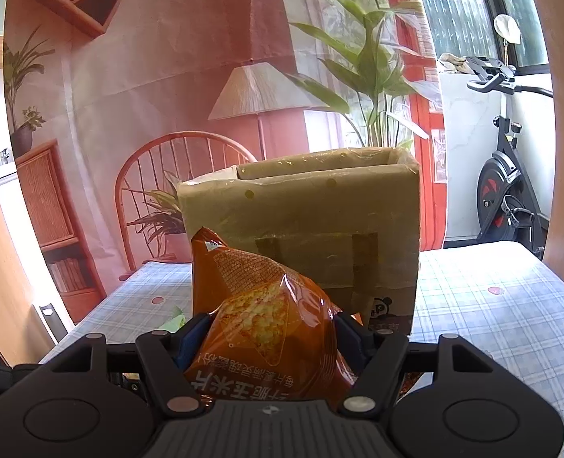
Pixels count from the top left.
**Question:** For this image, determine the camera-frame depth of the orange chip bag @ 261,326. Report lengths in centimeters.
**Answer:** 11.0 cm

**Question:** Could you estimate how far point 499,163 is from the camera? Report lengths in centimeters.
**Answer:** 112.1 cm

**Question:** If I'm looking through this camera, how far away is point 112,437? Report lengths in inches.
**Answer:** 1.5 in

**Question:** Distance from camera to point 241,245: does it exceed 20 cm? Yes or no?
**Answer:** yes

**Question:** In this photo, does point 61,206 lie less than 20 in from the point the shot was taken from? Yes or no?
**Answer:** no

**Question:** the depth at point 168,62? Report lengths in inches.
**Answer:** 23.6 in

